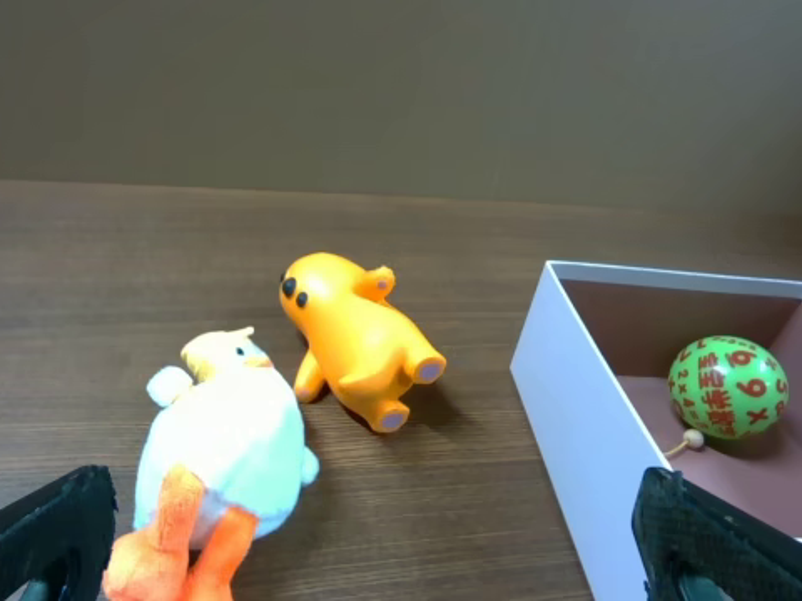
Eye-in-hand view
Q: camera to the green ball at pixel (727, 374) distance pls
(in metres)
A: 0.324 meters
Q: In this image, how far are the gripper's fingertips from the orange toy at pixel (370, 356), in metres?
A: 0.211 meters
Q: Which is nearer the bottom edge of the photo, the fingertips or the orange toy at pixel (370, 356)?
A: the fingertips
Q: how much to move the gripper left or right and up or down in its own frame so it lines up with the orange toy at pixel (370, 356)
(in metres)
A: 0.004 meters left, then 0.090 meters down
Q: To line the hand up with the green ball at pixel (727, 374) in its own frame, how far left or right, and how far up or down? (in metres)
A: 0.212 meters right, then 0.110 meters down
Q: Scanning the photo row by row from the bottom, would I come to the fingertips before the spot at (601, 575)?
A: no
